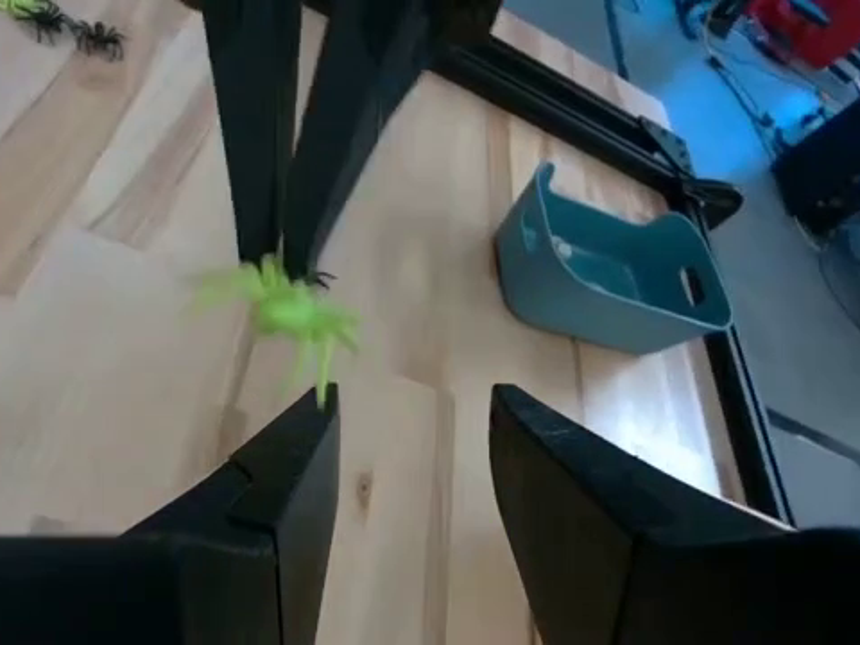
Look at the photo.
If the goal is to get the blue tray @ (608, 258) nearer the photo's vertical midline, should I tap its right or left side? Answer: right
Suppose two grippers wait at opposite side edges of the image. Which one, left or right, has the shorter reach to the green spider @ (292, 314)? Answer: left
